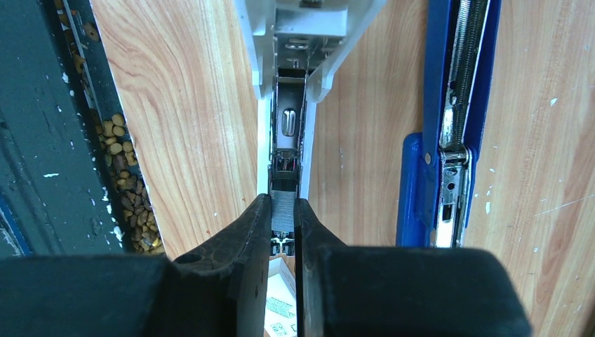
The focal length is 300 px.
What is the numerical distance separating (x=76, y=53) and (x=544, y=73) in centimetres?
25.6

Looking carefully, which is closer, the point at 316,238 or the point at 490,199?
the point at 316,238

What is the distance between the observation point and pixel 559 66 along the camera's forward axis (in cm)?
15.7

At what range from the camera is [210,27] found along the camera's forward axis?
0.480ft

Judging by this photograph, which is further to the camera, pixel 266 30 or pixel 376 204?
pixel 376 204

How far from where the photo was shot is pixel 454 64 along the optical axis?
134 millimetres

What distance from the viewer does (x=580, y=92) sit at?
16.3 centimetres

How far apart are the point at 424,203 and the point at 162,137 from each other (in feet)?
0.491

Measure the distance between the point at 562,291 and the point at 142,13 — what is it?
0.325 m

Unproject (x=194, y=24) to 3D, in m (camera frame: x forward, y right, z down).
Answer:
(0.146, -0.049, -0.069)

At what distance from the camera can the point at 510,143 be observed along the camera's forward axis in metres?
0.174

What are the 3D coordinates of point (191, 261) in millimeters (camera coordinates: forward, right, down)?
(39, -14, 12)

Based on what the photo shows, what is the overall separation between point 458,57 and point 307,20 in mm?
86

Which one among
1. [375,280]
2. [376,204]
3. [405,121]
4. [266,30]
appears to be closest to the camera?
[375,280]

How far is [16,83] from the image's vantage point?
0.504ft

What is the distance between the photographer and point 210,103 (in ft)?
0.527

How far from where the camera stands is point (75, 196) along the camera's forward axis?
7.08 inches

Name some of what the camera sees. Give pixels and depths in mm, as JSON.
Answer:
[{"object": "staples", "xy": [283, 205], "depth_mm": 152}, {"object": "white box", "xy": [279, 309], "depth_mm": 197}, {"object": "stapler", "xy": [449, 105], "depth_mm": 142}]
